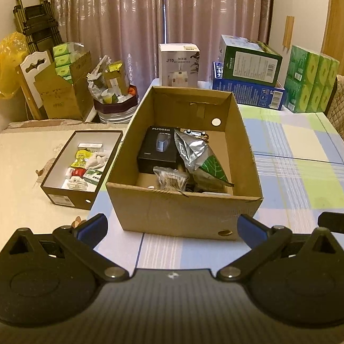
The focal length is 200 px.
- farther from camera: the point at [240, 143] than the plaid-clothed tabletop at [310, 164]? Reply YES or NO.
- NO.
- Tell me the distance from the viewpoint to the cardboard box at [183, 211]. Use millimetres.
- Maybe 275 mm.
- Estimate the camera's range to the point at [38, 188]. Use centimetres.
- It's about 74.8 cm away.
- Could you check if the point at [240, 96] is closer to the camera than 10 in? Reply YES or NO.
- NO.
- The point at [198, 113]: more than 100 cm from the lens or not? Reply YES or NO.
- NO.
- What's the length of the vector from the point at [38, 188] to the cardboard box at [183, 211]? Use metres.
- Around 0.782 m.
